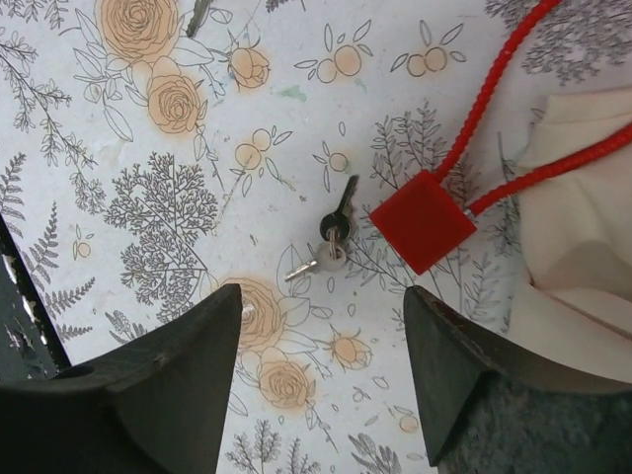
Distance between end-effector fingertips and the beige garment at pixel 627,306, in cm? Close to 10.0 centimetres.
